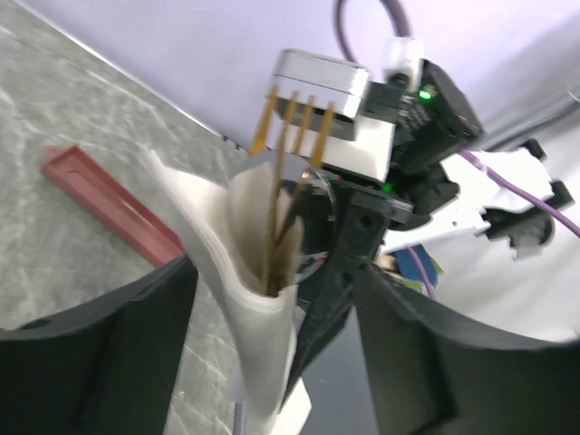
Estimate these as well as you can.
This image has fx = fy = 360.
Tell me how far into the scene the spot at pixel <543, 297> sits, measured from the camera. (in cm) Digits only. 142.2
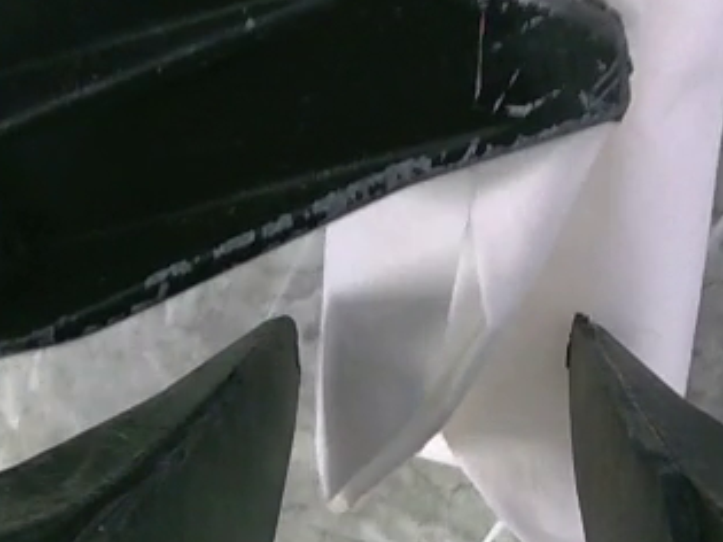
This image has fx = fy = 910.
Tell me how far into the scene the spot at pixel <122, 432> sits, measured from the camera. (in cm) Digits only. 10.1
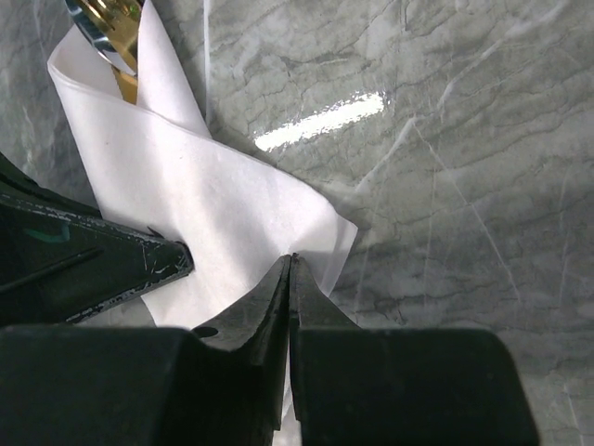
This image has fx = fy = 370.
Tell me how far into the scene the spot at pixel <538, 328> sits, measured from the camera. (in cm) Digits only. 11.9
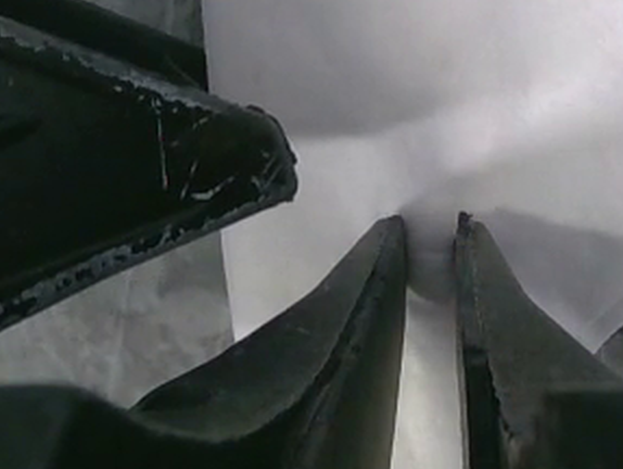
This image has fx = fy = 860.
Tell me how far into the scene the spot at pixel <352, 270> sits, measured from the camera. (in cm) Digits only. 12.1
